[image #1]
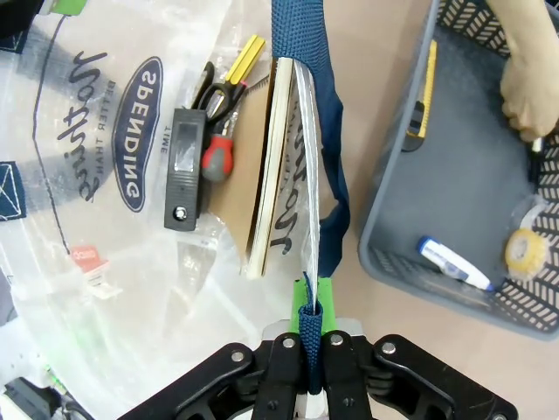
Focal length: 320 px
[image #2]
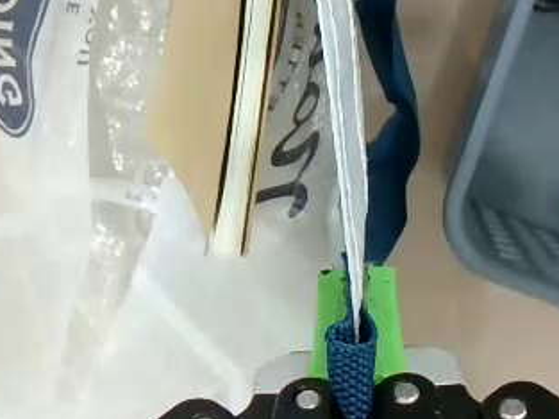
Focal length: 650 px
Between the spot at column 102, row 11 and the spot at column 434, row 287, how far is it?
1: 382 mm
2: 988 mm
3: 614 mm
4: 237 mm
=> 4
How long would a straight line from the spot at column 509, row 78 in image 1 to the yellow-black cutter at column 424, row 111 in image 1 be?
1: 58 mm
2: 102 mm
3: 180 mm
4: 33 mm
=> 2
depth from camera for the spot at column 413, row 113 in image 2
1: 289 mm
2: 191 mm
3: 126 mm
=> 1
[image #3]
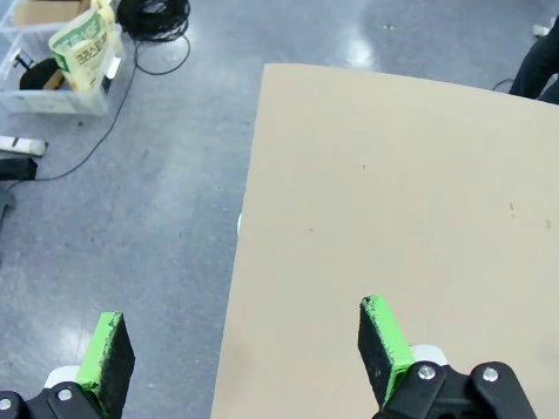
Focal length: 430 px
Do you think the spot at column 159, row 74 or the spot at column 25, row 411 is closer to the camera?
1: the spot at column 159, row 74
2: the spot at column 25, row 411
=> 2
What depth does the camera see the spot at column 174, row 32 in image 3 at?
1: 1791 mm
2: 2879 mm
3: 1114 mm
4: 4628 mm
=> 1
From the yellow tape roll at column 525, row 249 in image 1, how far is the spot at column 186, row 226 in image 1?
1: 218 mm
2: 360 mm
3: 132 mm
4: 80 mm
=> 2
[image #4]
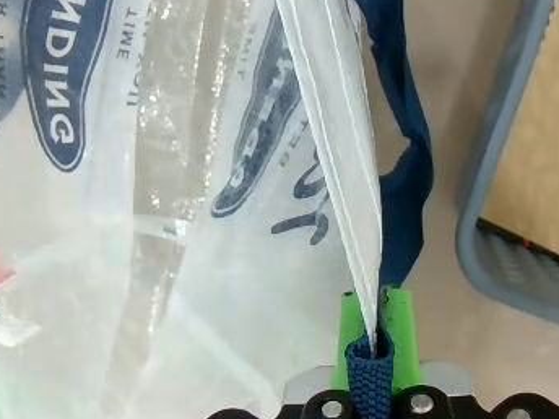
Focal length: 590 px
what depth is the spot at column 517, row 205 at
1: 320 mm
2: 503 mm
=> 1
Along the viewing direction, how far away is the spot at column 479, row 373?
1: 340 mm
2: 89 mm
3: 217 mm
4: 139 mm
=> 1
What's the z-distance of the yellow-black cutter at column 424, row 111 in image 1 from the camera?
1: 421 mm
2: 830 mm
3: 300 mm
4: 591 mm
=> 3
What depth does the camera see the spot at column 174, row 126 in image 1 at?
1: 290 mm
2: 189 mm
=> 1
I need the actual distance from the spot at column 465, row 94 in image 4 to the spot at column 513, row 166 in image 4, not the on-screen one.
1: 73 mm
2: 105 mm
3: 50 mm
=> 3
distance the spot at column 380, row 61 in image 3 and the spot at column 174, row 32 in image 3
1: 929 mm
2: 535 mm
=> 1
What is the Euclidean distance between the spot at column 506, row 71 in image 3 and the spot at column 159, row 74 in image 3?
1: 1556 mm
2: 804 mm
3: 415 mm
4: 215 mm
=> 1
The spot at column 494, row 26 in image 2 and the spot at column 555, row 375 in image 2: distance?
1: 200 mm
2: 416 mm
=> 1
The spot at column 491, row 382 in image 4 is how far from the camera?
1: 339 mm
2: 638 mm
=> 1
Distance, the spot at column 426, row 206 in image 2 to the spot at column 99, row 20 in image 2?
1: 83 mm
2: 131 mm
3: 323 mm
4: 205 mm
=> 4
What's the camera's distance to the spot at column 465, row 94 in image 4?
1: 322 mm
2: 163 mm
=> 1
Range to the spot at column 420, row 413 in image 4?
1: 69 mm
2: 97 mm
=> 2
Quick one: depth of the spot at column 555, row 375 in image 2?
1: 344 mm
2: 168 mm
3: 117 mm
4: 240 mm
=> 1
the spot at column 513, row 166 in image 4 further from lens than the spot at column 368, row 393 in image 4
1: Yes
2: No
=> 1
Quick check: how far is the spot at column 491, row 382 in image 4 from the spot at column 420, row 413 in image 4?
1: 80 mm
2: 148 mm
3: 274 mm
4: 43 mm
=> 3
